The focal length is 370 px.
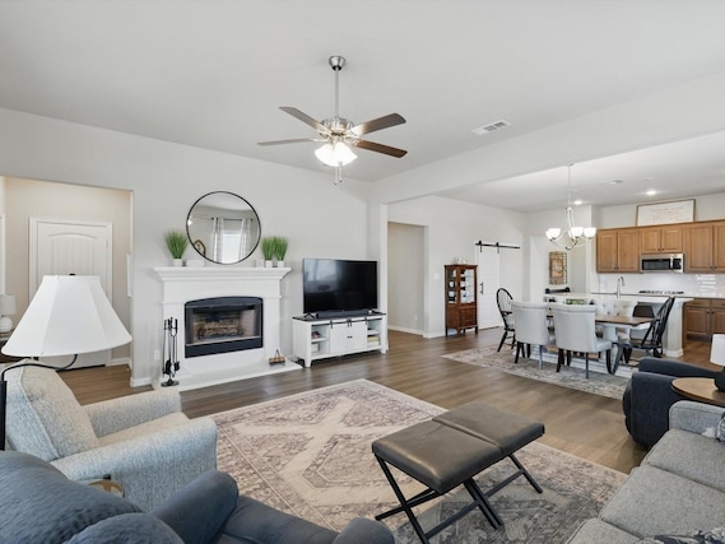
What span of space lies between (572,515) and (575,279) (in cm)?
994

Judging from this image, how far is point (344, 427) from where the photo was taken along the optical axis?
3292mm

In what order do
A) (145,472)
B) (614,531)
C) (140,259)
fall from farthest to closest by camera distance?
(140,259)
(145,472)
(614,531)

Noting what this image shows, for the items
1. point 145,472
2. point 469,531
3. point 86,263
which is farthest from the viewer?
point 86,263

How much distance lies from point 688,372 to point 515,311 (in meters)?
2.48

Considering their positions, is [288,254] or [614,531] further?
[288,254]

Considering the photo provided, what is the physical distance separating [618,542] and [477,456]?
0.67m

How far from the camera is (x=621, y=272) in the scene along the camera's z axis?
8485mm

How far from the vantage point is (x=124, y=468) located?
5.25 ft

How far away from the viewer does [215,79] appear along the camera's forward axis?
124 inches

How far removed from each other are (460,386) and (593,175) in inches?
166

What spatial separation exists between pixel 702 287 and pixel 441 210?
5.54 meters

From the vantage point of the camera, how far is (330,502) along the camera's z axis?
7.35ft

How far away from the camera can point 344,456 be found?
2.78 metres

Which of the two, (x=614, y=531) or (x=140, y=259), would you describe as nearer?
(x=614, y=531)

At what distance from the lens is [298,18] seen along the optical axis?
7.91ft

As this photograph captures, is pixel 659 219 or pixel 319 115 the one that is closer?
pixel 319 115

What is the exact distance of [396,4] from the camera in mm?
2283

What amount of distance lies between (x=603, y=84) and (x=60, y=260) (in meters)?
6.84

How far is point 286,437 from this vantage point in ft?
10.1

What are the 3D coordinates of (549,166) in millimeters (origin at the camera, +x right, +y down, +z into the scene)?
(2112, -1195, 4215)

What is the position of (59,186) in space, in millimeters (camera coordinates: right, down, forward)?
(-4302, -1211, 5226)

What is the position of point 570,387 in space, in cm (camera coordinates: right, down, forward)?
(243, 136, 438)
